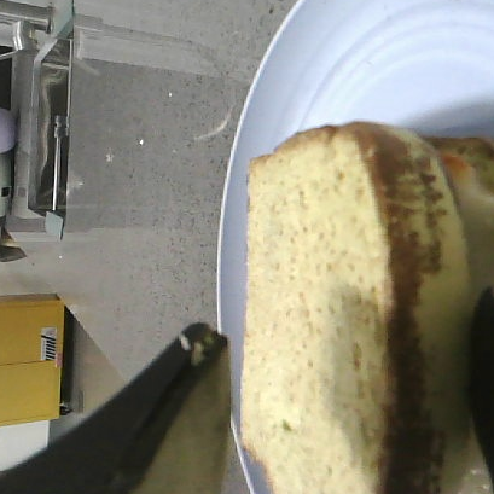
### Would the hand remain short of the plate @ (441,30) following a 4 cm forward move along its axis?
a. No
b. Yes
b. Yes

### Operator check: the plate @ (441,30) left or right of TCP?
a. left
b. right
b. right

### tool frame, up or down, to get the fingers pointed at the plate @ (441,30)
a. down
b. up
b. up

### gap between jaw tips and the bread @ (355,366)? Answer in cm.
0.3 cm

